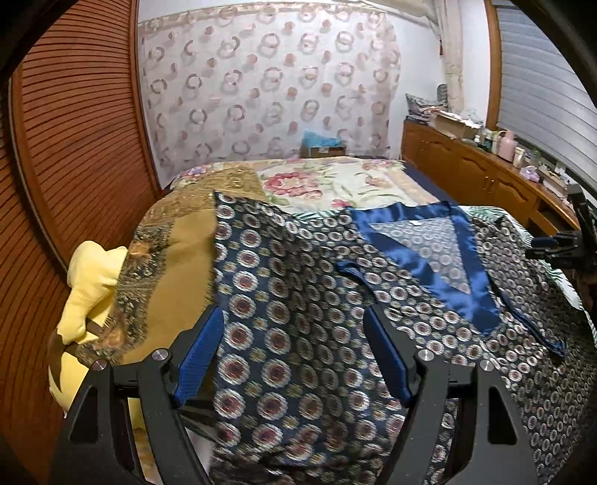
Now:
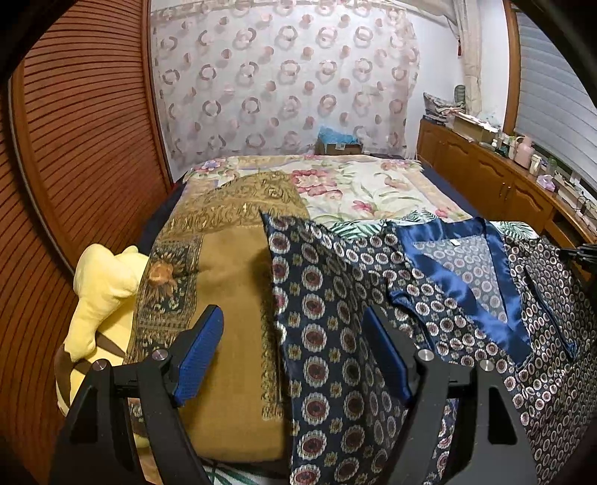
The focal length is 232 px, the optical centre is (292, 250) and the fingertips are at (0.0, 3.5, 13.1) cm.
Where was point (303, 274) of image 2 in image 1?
[242, 235]
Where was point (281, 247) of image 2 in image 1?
[226, 214]
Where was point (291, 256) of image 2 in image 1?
[232, 221]
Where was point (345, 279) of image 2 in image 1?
[286, 245]
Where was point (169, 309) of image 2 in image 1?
[144, 276]
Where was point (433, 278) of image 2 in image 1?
[387, 252]
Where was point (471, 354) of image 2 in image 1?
[426, 321]
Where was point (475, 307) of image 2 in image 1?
[433, 278]
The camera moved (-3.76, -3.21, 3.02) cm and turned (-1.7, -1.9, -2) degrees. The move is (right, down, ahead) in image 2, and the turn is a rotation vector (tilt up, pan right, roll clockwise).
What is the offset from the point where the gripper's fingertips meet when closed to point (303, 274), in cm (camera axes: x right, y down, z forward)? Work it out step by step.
Same point in image 1: (242, 235)
Lens distortion: small
With the camera's turn undone = (242, 235) rotated by (1.7, 1.9, 2) degrees = (251, 227)
Parallax in x = 251 - 303 = -52 px
Pixels from centre = 251 - 292 = -41 px
Depth = (focal length * move right - pixels from centre * move ahead) / parallax = (232 * (-3.76) - (-41) * 3.02) / (-52) = (-872.32 - (-123.82)) / (-52) = -748.5 / (-52) = 14.4 cm
Right of the camera = (x - centre x) * depth / focal length = (303 - 292) * 14.4 / 232 = 0.7 cm
Down from the camera = (y - centre y) * depth / focal length = (274 - 250) * 14.4 / 232 = 1.5 cm
From the fingertips = (right, down, depth) - fingertips = (0.7, 1.5, 14.4) - (0.0, 3.5, 13.1) = (0.7, -2.0, 1.3) cm
Between the fingers? no
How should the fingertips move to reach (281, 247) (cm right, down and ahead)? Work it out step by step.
Same point in image 1: (226, 214)
Lens distortion: small
With the camera's turn undone = (226, 214) rotated by (1.7, 1.9, 2) degrees = (235, 205)
Parallax in x = 235 - 281 = -46 px
Pixels from centre = 235 - 292 = -57 px
Depth = (focal length * move right - pixels from centre * move ahead) / parallax = (232 * (-3.76) - (-57) * 3.02) / (-46) = (-872.32 - (-172.14)) / (-46) = -700.18 / (-46) = 15.2 cm
Right of the camera = (x - centre x) * depth / focal length = (281 - 292) * 15.2 / 232 = -0.7 cm
Down from the camera = (y - centre y) * depth / focal length = (247 - 250) * 15.2 / 232 = -0.2 cm
From the fingertips = (right, down, depth) - fingertips = (-0.7, -0.2, 15.2) - (0.0, 3.5, 13.1) = (-0.7, -3.7, 2.1) cm
Between the fingers? no
